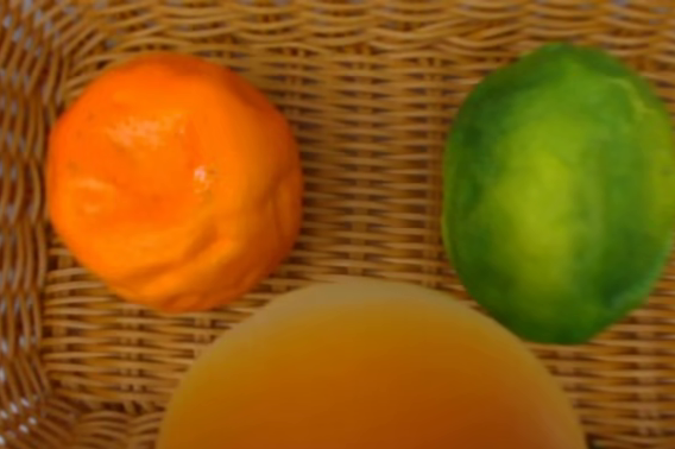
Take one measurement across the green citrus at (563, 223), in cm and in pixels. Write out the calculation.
Real size ~ 8.3 cm
Edges: (563, 44), (563, 343)
Size in pixels = 343 - 44 = 299 px
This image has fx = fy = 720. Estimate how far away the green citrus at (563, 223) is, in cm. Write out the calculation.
Distance = focal length * real size / size in pixels = 720 * 8.3 / 299 = 20.0 cm
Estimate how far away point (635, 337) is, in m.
0.249
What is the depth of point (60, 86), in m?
0.241
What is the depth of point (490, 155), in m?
0.196
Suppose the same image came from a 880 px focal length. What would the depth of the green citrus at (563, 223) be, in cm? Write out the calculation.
Distance = focal length * real size / size in pixels = 880 * 8.3 / 299 = 24.4 cm
